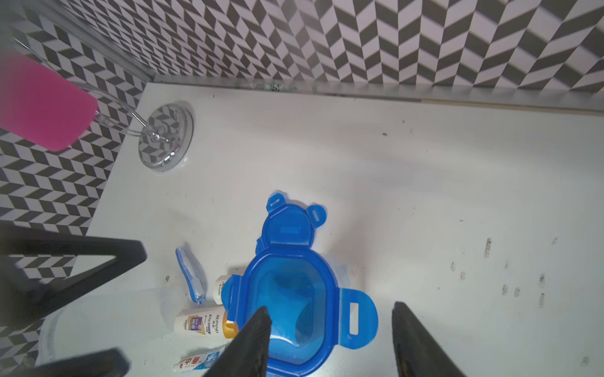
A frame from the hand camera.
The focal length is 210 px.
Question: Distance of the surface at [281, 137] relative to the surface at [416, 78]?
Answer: 8.9 inches

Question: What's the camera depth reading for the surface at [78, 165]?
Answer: 20.2 inches

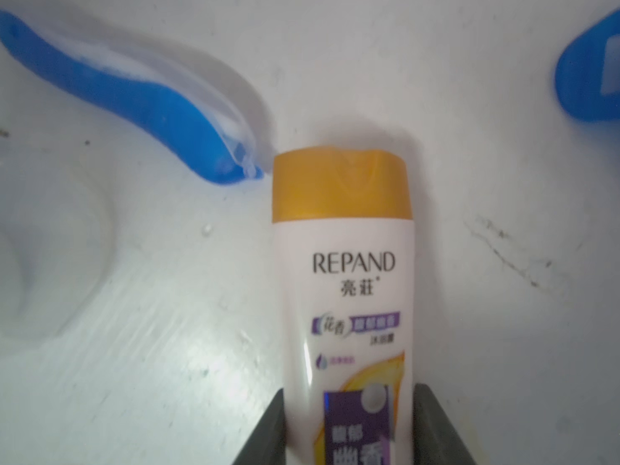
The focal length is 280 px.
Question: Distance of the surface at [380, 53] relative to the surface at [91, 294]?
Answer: 5.4 inches

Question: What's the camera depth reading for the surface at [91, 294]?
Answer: 4.5 inches

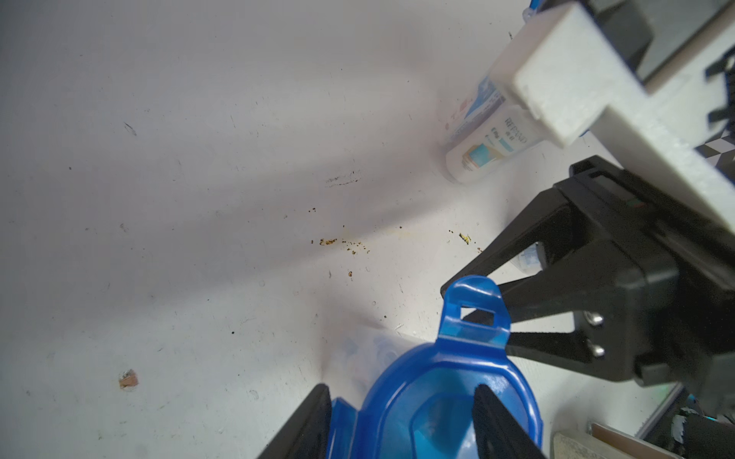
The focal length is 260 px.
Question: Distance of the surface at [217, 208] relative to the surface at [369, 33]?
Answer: 9.0 inches

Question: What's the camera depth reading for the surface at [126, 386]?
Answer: 6.7 inches

